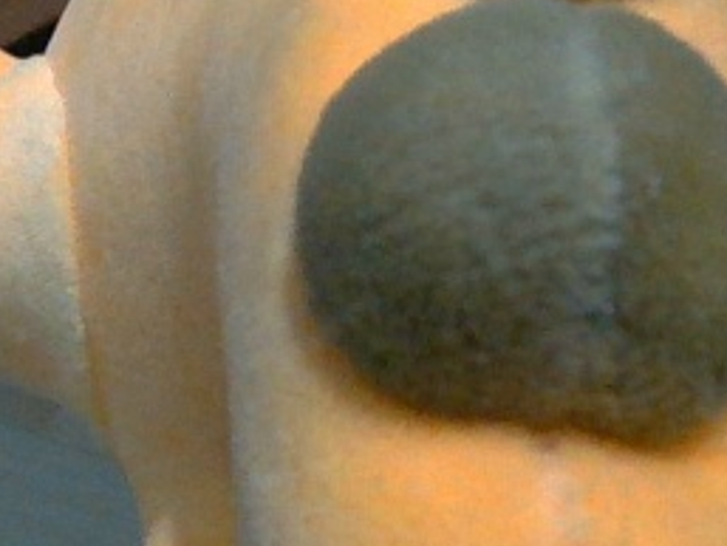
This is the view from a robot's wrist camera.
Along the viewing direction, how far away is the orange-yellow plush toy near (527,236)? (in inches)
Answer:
Looks like 2.0 inches.
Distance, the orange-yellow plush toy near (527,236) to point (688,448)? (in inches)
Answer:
It's about 0.6 inches.
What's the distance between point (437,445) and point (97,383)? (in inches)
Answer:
Approximately 2.9 inches.
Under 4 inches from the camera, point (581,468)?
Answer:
yep
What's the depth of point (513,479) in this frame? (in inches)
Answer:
About 2.1 inches.
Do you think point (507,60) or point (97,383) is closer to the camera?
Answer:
Point (507,60) is the nearer one.
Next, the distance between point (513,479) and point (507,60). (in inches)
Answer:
Somewhere around 0.8 inches.
